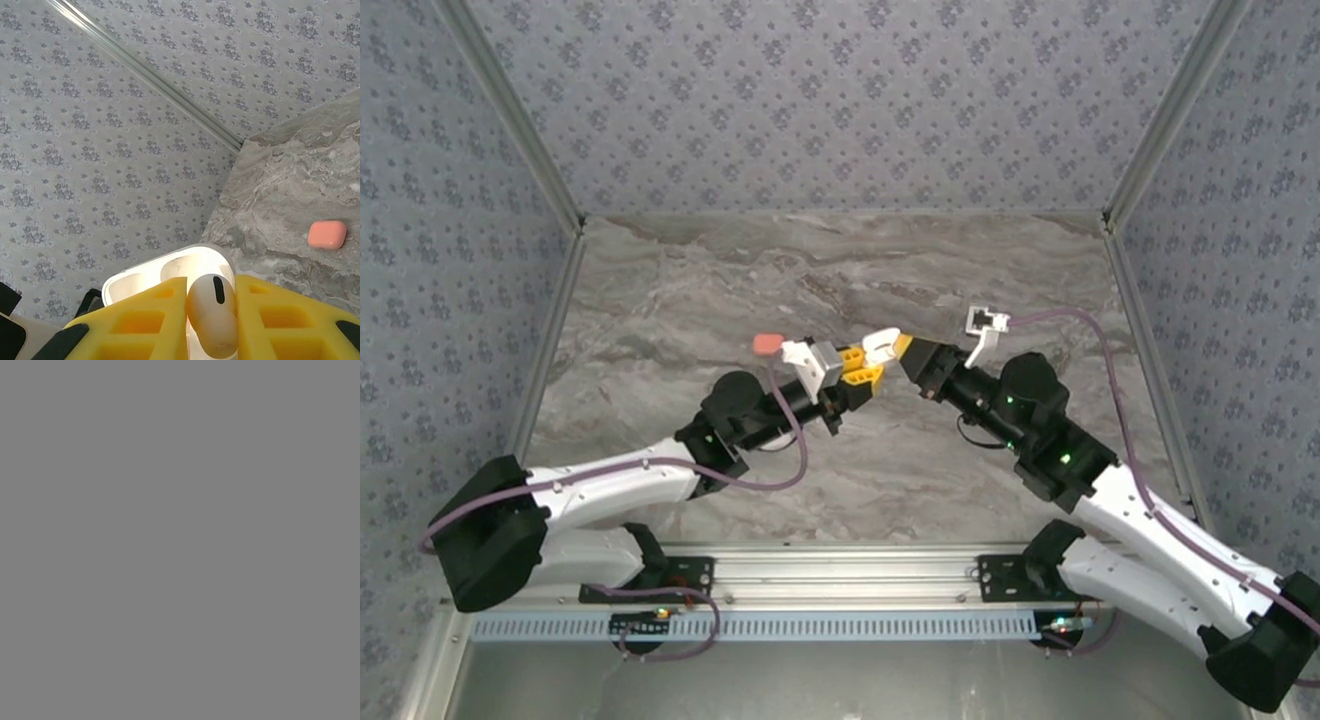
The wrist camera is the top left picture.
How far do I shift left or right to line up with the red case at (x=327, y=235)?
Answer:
6.9 in to the right
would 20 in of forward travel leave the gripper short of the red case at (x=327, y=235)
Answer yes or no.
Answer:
no
